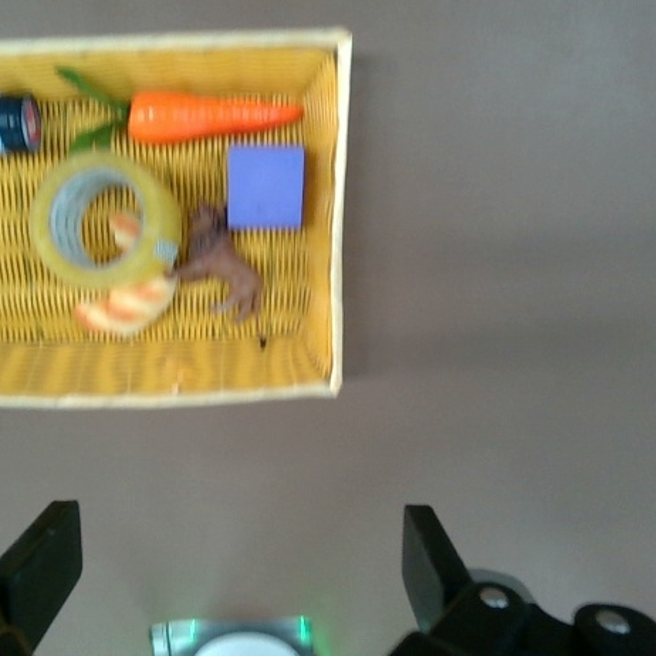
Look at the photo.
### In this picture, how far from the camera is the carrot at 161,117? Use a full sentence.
The carrot at 161,117 has a depth from the camera of 0.441 m.

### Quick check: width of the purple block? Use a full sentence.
Width-wise, the purple block comes in at 0.058 m.

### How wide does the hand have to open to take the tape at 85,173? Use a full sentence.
The width across the tape at 85,173 works out to 0.120 m.

